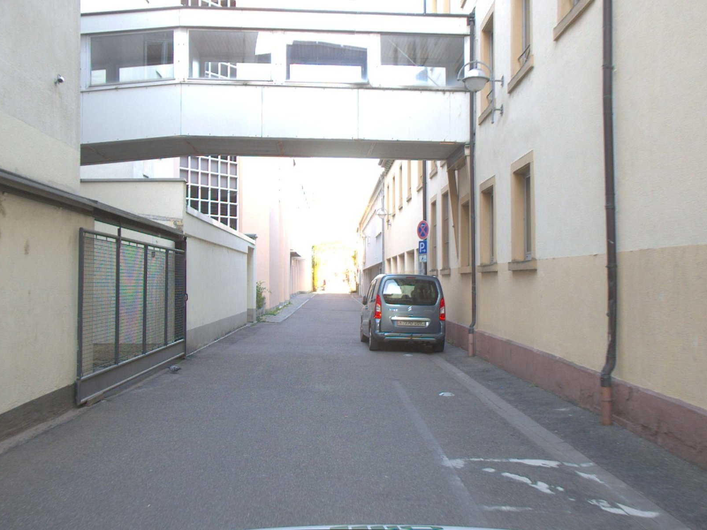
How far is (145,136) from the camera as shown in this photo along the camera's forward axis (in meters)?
15.2

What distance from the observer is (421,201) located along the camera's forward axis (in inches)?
1014

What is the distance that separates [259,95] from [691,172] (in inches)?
426

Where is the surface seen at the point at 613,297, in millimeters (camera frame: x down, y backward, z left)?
(343, -7852, -2852)

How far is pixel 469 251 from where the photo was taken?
17342 mm

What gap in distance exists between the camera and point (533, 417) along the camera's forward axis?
8684 mm

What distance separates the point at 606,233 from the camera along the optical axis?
8.18 m

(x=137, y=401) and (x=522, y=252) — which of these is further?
(x=522, y=252)

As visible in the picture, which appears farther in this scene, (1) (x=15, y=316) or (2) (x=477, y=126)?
(2) (x=477, y=126)

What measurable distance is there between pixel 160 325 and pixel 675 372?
10235 mm

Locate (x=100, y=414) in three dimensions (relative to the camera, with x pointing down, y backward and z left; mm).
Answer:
(1646, -8254, 2936)

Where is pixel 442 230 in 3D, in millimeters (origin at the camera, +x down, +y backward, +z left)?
(-958, -20820, -2585)

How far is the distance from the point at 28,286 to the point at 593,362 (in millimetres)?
6348

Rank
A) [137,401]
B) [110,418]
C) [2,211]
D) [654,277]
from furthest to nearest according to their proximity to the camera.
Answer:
[137,401], [110,418], [654,277], [2,211]

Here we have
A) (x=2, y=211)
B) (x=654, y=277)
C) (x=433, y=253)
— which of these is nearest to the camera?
(x=2, y=211)

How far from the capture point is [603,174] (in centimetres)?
821

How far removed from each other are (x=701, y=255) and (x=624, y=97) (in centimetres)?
211

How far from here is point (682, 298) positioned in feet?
20.9

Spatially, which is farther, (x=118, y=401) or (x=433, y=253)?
(x=433, y=253)

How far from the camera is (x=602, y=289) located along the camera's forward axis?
827cm

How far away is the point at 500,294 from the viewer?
13.4 meters

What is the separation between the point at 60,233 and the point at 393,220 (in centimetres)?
2977

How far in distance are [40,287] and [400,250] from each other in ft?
87.0
